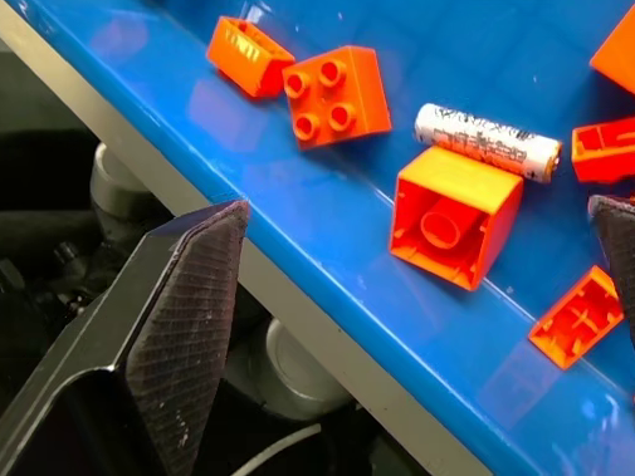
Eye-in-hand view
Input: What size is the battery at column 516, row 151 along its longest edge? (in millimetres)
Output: 49 mm
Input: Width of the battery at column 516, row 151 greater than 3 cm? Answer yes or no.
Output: No
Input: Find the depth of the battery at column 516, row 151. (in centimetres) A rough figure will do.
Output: 16 cm
